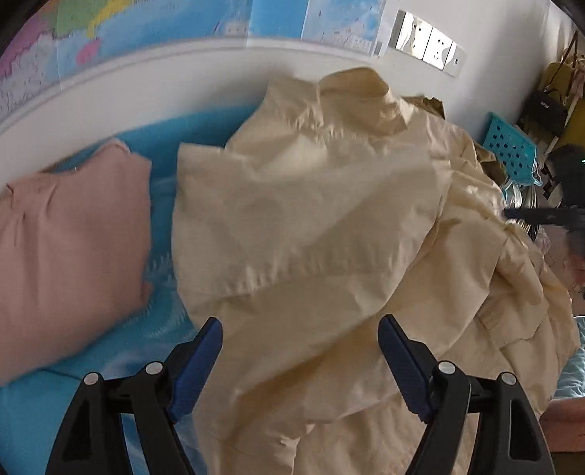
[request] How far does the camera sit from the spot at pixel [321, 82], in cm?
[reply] Close to 30 cm.
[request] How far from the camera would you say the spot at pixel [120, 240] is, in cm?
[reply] Maybe 15 cm.
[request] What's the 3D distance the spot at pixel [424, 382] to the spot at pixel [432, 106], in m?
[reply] That's roughly 0.57 m.
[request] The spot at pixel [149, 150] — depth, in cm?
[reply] It's about 26 cm away.
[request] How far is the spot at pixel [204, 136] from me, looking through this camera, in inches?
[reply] The spot at pixel [204, 136] sits about 11 in away.
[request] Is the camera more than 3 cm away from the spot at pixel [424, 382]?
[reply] Yes.
